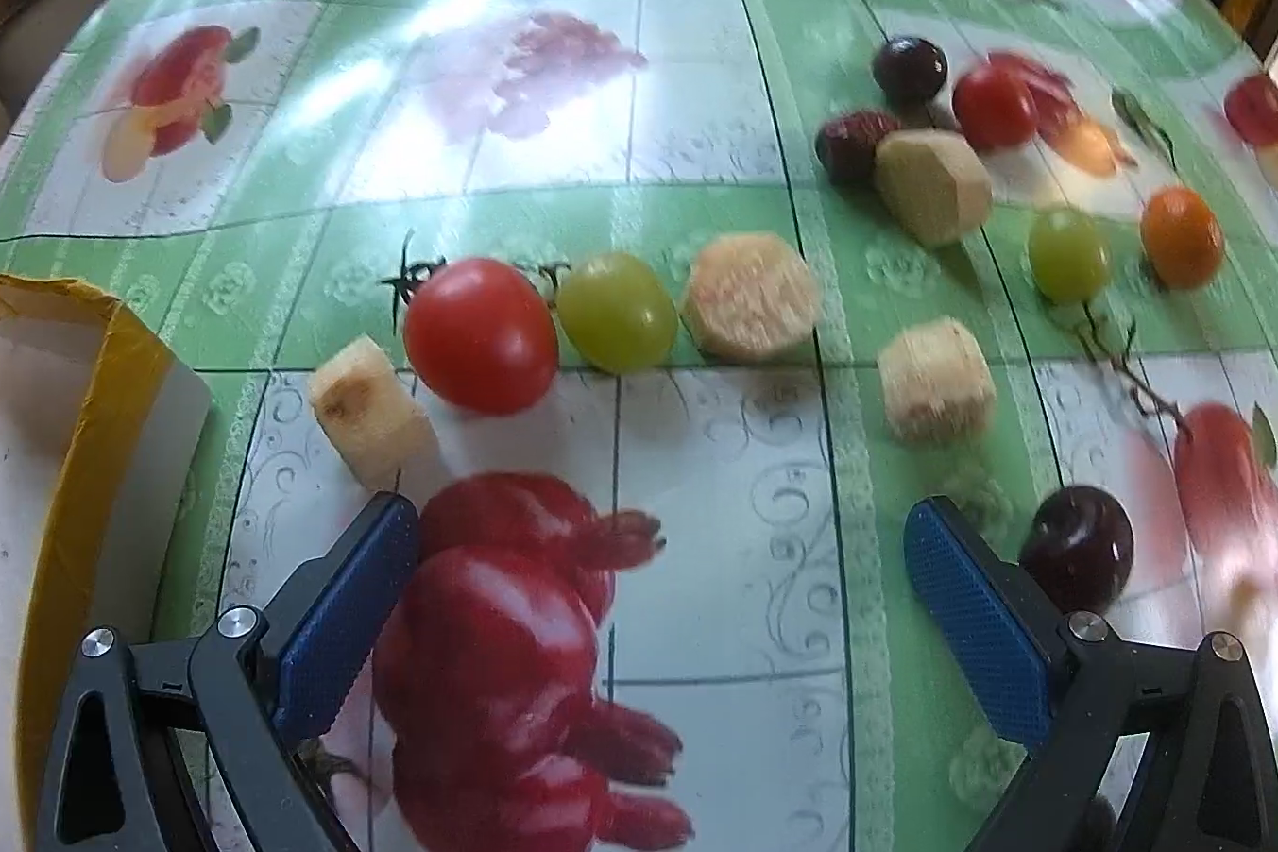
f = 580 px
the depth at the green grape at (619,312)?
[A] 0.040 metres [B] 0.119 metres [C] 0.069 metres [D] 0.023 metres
[B]
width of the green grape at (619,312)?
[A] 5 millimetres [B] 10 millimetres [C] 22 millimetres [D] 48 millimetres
[C]
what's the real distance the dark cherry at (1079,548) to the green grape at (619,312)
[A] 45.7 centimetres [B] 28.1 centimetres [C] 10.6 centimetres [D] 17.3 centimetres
[C]
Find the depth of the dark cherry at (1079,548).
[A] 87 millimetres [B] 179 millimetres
[A]
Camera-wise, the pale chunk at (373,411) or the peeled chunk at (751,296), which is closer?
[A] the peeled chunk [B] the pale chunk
[B]
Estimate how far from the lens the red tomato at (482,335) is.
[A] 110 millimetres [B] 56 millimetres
[A]
